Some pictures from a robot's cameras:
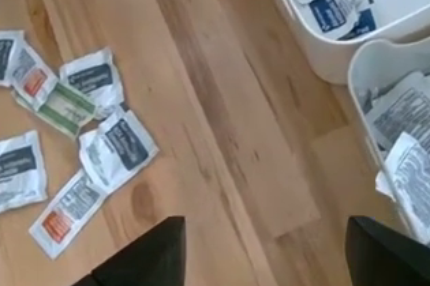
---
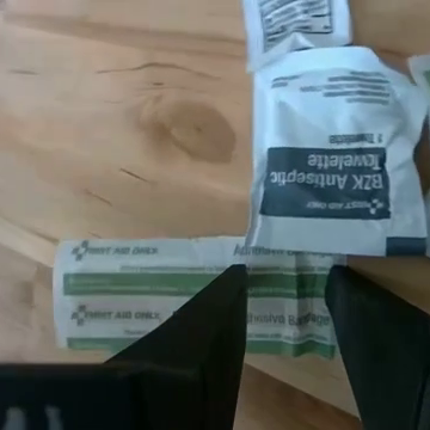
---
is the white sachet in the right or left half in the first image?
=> Left
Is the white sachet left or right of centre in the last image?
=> Right
